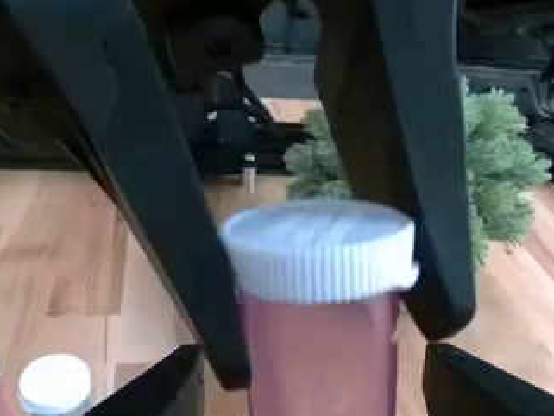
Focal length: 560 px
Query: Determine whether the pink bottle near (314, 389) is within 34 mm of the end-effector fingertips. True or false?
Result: true
